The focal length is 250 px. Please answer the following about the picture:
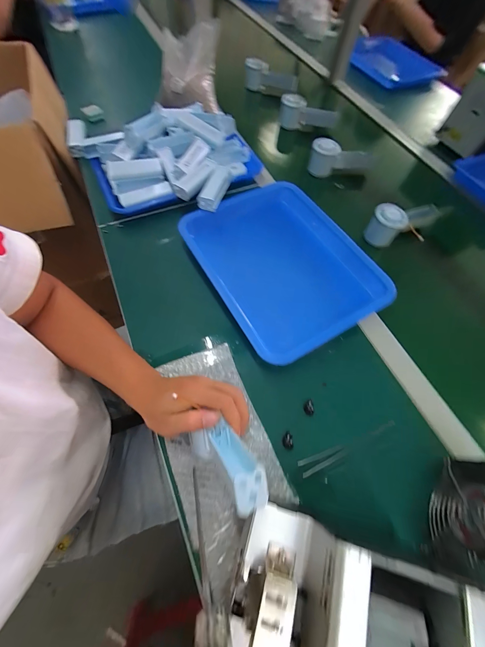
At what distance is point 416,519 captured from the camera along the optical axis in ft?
0.93

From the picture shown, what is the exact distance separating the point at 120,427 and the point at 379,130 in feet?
3.38

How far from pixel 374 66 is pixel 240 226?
3.683 feet

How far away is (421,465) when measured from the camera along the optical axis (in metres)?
0.32

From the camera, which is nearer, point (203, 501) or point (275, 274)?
point (203, 501)

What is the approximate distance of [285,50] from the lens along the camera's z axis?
1046 mm

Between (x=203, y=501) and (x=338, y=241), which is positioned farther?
(x=338, y=241)

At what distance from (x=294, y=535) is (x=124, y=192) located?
61.0cm

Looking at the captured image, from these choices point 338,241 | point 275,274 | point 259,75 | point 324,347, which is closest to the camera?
point 324,347

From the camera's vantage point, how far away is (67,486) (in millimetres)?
292

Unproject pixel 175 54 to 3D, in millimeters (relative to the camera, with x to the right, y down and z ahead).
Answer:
(-177, -713, 668)

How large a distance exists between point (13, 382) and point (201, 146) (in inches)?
20.44

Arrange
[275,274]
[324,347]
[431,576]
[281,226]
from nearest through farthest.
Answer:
[431,576] → [324,347] → [281,226] → [275,274]

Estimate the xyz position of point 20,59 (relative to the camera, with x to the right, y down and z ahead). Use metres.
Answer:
(-0.545, -0.648, 0.620)

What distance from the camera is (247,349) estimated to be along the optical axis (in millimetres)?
393

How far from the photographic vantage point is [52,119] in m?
0.61

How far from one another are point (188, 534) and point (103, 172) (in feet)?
2.14

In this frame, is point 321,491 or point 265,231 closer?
point 321,491

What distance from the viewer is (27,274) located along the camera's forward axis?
28.9 centimetres

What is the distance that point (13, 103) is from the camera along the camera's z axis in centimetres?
60.5

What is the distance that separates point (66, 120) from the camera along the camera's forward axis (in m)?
0.62

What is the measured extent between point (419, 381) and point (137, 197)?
0.60 metres

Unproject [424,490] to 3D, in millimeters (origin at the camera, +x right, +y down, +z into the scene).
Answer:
(217, 199, 301)
